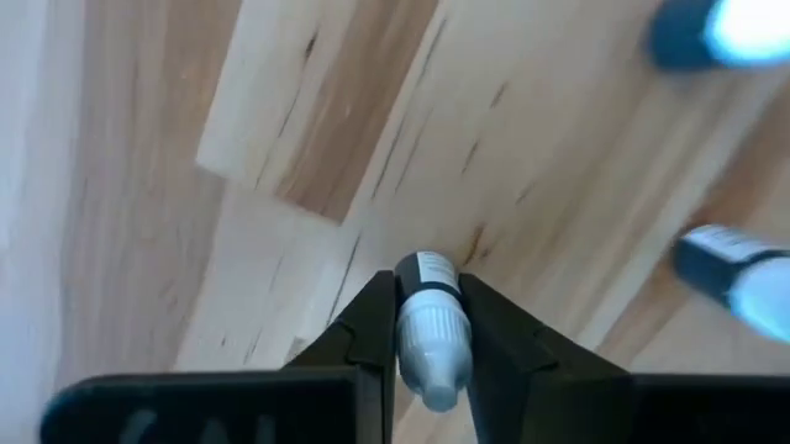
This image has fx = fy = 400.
From the camera's view, does the white ribbed cap at pixel [435, 352] sit to the right or to the left of the bottle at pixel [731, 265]?
(A) right
(B) left
B
To get the bottle onto the white ribbed cap at pixel [435, 352], is the required image direction down or up?
(A) down
(B) up
A
